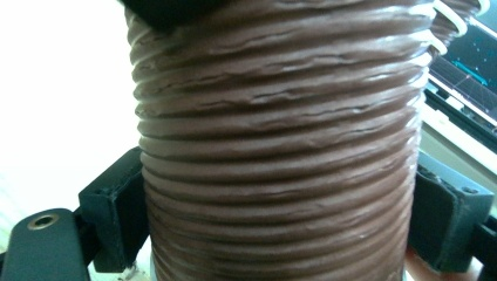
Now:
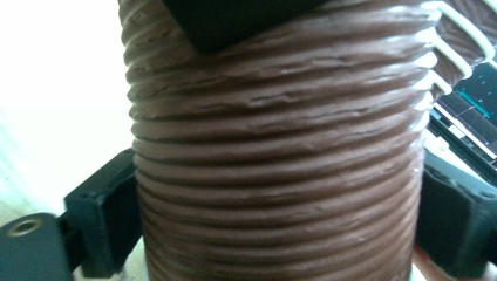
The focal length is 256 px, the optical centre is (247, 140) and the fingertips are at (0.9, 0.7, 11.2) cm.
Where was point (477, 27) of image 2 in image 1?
[450, 6]
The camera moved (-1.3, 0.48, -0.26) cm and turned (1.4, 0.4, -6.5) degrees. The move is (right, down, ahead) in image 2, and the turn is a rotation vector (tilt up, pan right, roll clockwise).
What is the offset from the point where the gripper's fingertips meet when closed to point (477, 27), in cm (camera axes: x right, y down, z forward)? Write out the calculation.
Same point in image 1: (450, 6)
Lens distortion: small
Corrected for the turn = (450, 6) rotated by (-1.4, -0.4, 6.5) degrees = (458, 38)
Shift in x = 458 − 477 = -19 px
Pixels from centre = 458 − 247 = 211 px
Depth = (focal length × move right − pixels from centre × move ahead) ÷ shift = (256 × (-1.3) − 211 × (-0.26)) ÷ (-19) = (-332.8 − (-54.86)) ÷ (-19) = -277.94 ÷ (-19) = 14.6 cm
Right of the camera = (x − centre x) × depth ÷ focal length = (477 − 247) × 14.6 ÷ 256 = 13.1 cm
Down from the camera = (y − centre y) × depth ÷ focal length = (27 − 140) × 14.6 ÷ 256 = -6.4 cm
Offset = (right, down, depth) − fingertips = (13.1, -6.4, 14.6) − (0.9, 0.7, 11.2) = (12.2, -7.1, 3.4) cm
Would closing now pinch that exact spot? no
